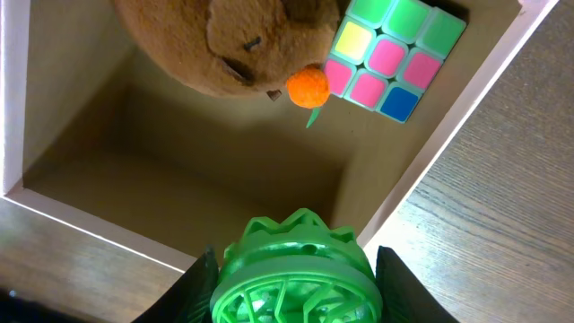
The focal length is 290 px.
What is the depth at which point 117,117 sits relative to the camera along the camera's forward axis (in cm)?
23.3

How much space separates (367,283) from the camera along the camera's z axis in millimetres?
71

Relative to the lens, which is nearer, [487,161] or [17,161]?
[17,161]

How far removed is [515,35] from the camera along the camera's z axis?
107 mm

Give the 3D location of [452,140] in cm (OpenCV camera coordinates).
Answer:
(13.1, -1.6, 22.5)

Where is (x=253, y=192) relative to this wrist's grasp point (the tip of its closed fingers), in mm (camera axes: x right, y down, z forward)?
(-27, -7, 161)

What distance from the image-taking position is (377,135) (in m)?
0.21

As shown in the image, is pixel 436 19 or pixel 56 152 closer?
pixel 436 19

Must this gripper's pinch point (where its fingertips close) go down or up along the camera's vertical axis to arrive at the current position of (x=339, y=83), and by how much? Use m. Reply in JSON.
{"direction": "up", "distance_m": 0.076}

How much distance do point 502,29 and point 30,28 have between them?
20.5cm

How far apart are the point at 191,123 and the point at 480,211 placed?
0.835 feet

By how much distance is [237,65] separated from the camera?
139 millimetres

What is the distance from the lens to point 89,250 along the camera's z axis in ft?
1.01

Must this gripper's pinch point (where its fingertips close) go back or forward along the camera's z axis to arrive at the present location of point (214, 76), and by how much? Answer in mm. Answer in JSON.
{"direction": "forward", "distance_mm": 47}

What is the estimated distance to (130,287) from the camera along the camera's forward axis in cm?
32.7

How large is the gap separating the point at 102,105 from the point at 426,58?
214 mm

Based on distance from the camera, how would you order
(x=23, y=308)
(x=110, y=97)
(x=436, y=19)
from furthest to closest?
(x=23, y=308), (x=110, y=97), (x=436, y=19)

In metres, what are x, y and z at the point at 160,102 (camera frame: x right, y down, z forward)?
(-0.100, -0.046, 0.232)

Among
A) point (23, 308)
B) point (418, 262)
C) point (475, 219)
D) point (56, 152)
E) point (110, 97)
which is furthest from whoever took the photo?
point (23, 308)

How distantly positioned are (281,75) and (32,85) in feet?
0.42

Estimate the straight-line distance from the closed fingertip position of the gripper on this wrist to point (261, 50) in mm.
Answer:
95

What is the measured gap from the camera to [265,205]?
25.8 cm

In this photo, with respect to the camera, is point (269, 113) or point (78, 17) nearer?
point (78, 17)

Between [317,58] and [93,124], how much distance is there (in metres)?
0.17

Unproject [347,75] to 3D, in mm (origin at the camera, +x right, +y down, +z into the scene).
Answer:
(34, -45, 155)

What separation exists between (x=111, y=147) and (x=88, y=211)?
3.21 inches

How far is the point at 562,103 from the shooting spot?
207 millimetres
